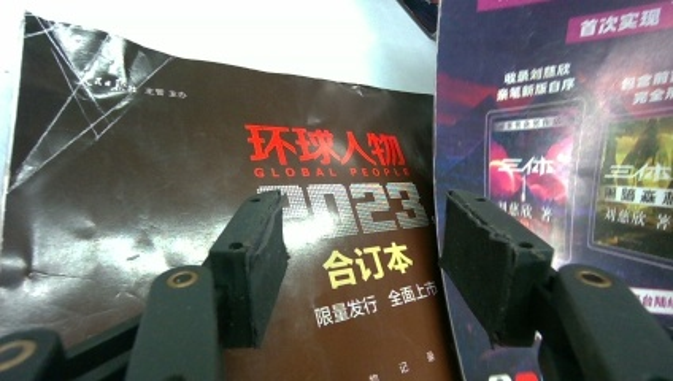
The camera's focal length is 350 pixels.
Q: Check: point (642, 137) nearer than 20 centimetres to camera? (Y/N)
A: Y.
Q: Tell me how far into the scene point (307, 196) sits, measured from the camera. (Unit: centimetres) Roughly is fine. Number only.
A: 14
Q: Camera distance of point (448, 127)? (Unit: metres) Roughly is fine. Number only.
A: 0.17
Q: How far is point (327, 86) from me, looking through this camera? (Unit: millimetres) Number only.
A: 171
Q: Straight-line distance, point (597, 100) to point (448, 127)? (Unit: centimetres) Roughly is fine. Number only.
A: 6
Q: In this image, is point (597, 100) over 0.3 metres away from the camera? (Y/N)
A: N.
